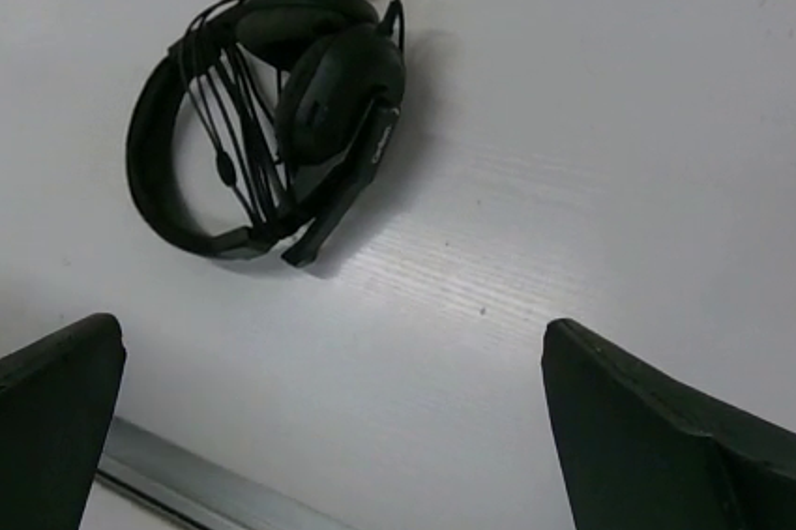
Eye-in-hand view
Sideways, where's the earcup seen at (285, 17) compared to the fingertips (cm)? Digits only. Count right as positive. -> -3.7
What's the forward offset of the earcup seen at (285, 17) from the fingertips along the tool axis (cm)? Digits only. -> 28.1
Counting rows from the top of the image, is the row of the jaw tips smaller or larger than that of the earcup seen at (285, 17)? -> larger
